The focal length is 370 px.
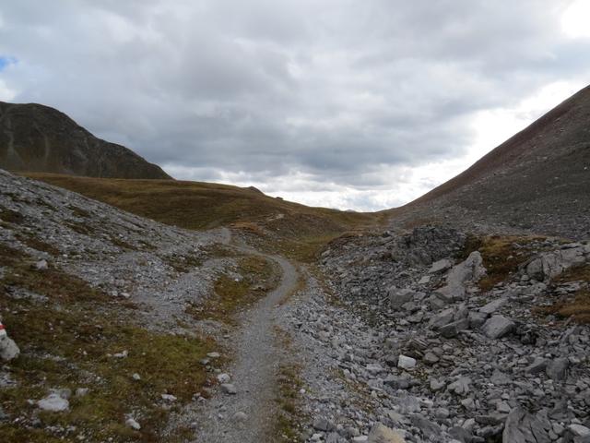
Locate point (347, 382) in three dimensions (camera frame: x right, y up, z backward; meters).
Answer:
(2.63, -8.14, -18.61)

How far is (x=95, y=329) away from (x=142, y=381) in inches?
204

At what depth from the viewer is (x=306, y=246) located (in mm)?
77375

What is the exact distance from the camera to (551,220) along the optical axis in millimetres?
56469

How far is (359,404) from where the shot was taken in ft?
53.9

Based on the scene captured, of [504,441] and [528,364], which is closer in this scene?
[504,441]

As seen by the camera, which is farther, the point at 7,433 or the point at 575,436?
the point at 575,436

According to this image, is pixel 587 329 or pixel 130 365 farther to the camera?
pixel 587 329

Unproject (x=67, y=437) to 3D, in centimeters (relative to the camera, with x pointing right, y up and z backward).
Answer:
(-676, -643, -1095)

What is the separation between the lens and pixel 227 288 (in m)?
36.4

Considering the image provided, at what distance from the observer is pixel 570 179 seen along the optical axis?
2776 inches

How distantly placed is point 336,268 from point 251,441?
41009mm

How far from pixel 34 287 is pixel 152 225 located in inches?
1476

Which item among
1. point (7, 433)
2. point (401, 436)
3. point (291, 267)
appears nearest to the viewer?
point (7, 433)

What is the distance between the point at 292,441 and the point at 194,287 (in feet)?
69.5

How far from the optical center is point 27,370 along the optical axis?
13.7 m

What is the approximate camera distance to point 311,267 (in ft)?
187

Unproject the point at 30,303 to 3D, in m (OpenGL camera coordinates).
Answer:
(-13.82, -4.27, -19.25)

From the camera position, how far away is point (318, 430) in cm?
1392

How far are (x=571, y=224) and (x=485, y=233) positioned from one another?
11.7 m

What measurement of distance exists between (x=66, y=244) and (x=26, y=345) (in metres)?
20.3

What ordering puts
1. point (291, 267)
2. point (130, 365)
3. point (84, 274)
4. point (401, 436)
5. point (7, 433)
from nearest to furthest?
1. point (7, 433)
2. point (401, 436)
3. point (130, 365)
4. point (84, 274)
5. point (291, 267)

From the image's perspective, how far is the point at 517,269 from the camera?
30578 mm
